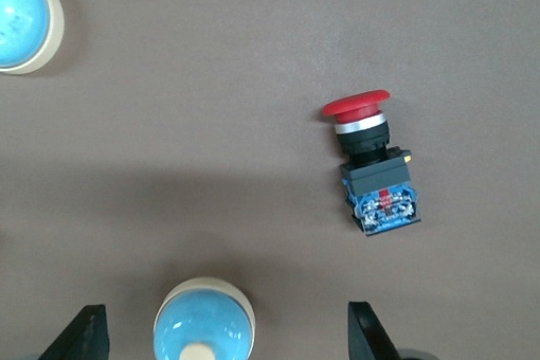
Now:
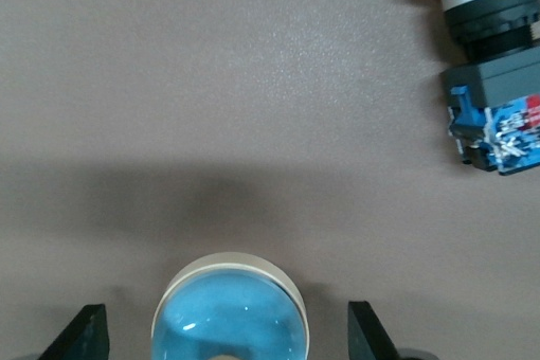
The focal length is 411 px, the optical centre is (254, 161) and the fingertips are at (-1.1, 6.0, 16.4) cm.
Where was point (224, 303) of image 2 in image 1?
[199, 310]
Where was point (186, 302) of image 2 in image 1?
[176, 310]
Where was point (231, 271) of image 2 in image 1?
[204, 291]
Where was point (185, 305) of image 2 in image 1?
[176, 311]
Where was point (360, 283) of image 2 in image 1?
[289, 297]
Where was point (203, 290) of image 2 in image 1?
[187, 303]
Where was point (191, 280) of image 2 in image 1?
[179, 295]
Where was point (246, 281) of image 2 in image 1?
[213, 297]
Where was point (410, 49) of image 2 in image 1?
[319, 149]
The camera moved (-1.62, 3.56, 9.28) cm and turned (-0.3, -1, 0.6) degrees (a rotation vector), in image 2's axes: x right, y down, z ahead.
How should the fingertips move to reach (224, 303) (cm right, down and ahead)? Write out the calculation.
Match in image 1: (199, 310)
Lens distortion: small
Corrected for the turn = (199, 310) rotated by (0.3, 1, -0.6) degrees = (208, 308)
Parallax in x = 208 - 224 = -16 px
Pixels from centre = 208 - 254 = -46 px
Depth = (focal length · move right - pixels from centre · move ahead) / parallax = (411 · (-1.62) - (-46) · 9.28) / (-16) = (-665.82 - (-426.88)) / (-16) = -238.94 / (-16) = 14.9 cm
Right of the camera = (x - centre x) · depth / focal length = (224 - 254) · 14.9 / 411 = -1.1 cm
Down from the camera = (y - centre y) · depth / focal length = (303 - 161) · 14.9 / 411 = 5.1 cm
Offset = (right, down, depth) - fingertips = (-1.1, 5.1, 14.9) - (-1.1, 6.0, 16.4) = (0.0, -0.9, -1.5) cm
Between the fingers? yes
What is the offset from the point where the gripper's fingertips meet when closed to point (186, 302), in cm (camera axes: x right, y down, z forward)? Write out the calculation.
Match in image 1: (176, 310)
Lens distortion: small
Corrected for the turn = (176, 310) rotated by (0.3, 1, -0.6) degrees = (185, 308)
Parallax in y = 308 - 302 = 6 px, too small to triangulate
Depth by eye ≈ 14.5 cm
Right of the camera = (x - centre x) · depth / focal length = (186 - 254) · 14.5 / 411 = -2.4 cm
Down from the camera = (y - centre y) · depth / focal length = (302 - 161) · 14.5 / 411 = 5.0 cm
Offset = (right, down, depth) - fingertips = (-2.4, 5.0, 14.5) - (-1.1, 6.0, 16.4) = (-1.3, -1.0, -1.9) cm
Between the fingers? maybe
